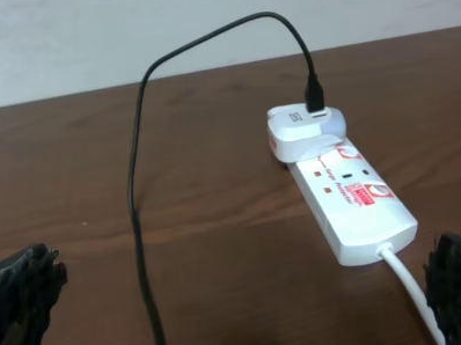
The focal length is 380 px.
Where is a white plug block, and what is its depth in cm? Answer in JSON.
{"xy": [367, 221], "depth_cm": 27.5}
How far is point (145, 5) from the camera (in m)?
0.548
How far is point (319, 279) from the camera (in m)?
0.269
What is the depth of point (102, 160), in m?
0.431
